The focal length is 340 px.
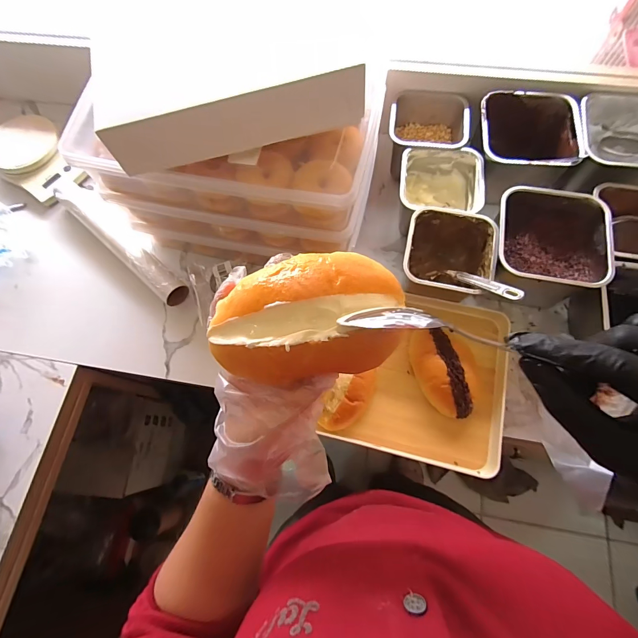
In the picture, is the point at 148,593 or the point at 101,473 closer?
the point at 148,593

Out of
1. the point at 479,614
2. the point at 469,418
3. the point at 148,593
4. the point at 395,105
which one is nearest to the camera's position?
the point at 479,614

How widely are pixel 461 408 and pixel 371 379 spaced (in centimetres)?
12.2

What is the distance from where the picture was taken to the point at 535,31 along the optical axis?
183.6cm

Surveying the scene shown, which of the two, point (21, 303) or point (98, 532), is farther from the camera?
point (98, 532)

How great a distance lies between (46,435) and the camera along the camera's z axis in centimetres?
49.4

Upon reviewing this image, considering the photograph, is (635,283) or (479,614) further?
(635,283)

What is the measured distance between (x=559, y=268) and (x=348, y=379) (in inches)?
12.87

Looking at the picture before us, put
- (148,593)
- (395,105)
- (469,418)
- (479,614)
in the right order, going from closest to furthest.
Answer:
(479,614), (148,593), (469,418), (395,105)

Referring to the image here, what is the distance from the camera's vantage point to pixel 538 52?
5.750ft

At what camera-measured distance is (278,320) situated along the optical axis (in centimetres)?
21.0

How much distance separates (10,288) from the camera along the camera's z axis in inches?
22.24

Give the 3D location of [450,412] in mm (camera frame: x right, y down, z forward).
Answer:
(176, 125, 454)

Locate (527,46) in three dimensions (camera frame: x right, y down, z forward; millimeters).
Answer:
(1088, -1420, 1769)

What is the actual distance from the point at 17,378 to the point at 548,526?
1407 mm

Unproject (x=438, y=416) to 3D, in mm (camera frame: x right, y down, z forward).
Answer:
(169, 138, 480)

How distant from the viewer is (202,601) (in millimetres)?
268

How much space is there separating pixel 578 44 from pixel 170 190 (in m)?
2.37

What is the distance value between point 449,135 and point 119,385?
2.404 feet

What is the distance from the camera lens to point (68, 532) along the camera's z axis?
0.89 metres

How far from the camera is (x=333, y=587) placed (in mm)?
219

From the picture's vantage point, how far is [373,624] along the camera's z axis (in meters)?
0.19

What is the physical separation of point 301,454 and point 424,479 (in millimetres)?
1097
